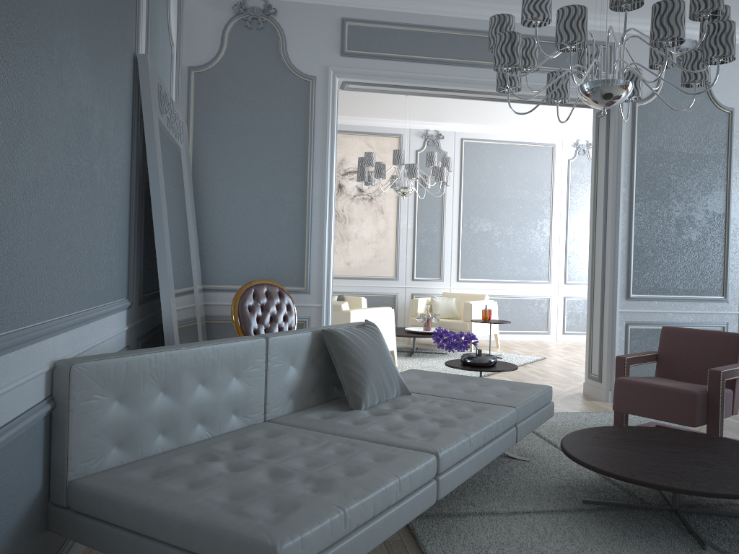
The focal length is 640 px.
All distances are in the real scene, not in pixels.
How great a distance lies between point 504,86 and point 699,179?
2522 mm

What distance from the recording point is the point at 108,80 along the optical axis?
7.28 feet

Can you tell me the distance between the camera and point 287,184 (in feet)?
13.8

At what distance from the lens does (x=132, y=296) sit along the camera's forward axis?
8.75ft

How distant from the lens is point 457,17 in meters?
4.40

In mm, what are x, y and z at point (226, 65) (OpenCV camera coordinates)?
(-929, -1301, 4148)

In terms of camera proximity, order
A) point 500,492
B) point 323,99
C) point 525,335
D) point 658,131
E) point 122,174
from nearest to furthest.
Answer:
point 122,174
point 500,492
point 323,99
point 658,131
point 525,335

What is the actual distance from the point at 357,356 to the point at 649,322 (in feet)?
9.62

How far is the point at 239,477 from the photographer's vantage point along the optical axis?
171 cm

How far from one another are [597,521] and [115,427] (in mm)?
1756

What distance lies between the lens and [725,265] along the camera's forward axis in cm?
475

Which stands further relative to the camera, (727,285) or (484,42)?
(727,285)

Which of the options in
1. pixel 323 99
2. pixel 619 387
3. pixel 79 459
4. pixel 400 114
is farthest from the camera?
pixel 400 114

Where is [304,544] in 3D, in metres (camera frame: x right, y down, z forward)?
(-0.14, 0.61, 1.39)

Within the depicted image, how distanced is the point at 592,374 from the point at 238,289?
2724 millimetres

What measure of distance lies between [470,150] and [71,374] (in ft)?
23.2

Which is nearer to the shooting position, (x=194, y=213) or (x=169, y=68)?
(x=169, y=68)

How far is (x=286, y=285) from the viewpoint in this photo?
4224 millimetres

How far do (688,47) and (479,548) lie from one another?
4.10 meters

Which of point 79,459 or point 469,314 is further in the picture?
point 469,314

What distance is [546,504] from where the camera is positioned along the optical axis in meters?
2.56

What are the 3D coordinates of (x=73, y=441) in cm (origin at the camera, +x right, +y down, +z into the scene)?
(-78, 46, 168)

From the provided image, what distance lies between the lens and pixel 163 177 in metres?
2.83
